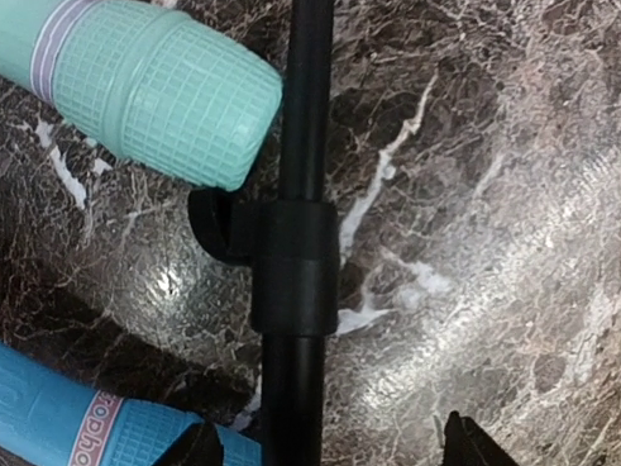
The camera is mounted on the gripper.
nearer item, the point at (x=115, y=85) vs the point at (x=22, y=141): point at (x=115, y=85)
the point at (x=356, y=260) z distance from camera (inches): 5.6
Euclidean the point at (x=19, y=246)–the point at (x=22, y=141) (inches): 1.6
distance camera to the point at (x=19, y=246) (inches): 5.7
